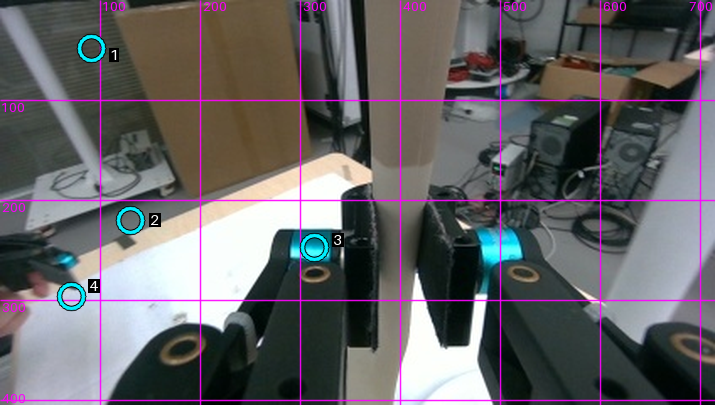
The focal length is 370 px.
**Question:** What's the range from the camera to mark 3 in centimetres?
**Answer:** 8.3 centimetres.

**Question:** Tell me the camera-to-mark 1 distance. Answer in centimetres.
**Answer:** 201.6 centimetres.

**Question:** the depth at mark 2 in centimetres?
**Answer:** 182.6 centimetres.

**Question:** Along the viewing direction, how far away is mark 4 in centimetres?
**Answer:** 50.2 centimetres.

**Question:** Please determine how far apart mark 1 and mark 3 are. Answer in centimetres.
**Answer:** 257.2 centimetres.

